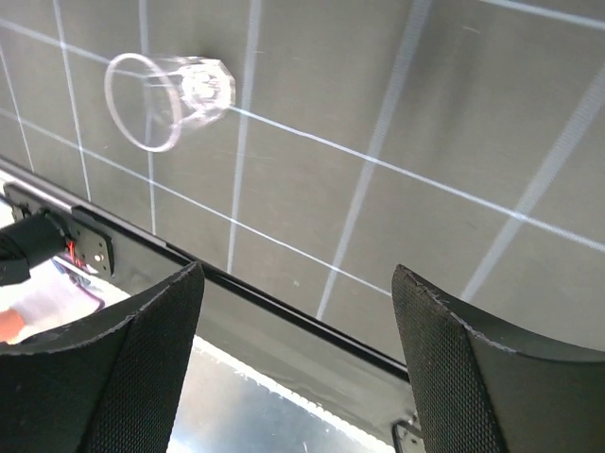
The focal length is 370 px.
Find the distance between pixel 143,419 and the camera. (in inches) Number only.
3.6
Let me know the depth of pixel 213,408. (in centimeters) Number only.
55.6
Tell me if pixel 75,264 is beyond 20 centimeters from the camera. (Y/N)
Y
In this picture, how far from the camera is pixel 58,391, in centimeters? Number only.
6.1
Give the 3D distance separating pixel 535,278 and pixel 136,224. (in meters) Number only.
0.401
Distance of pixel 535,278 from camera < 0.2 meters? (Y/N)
N
